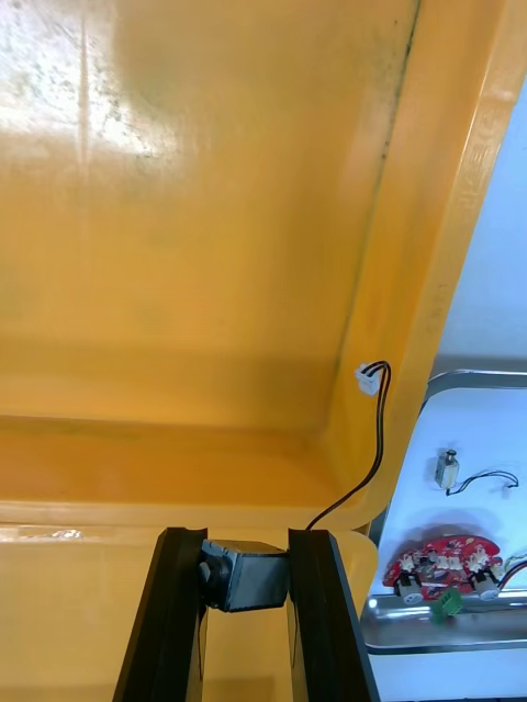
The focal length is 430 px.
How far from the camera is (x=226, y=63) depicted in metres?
0.202

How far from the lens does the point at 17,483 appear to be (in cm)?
21.8

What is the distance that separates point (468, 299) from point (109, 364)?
0.221m

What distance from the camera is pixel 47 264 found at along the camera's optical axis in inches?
9.01

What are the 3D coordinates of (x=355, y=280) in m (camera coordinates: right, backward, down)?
(0.059, -0.249, -0.035)

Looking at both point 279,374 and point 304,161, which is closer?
point 304,161

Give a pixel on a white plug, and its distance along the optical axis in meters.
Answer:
(368, 378), 0.231 meters

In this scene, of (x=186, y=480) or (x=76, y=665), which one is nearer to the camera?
(x=186, y=480)

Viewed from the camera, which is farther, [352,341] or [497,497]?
[497,497]

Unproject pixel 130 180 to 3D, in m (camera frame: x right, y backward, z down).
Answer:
(-0.062, -0.217, -0.081)

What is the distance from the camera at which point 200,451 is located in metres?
0.260

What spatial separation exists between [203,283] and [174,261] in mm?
20

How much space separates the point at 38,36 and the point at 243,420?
0.225 meters

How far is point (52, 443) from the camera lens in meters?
0.249

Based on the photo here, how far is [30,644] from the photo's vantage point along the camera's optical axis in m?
0.339

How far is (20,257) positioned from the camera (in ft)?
0.741

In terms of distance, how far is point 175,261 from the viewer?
0.235 metres

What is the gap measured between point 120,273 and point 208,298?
5.0cm
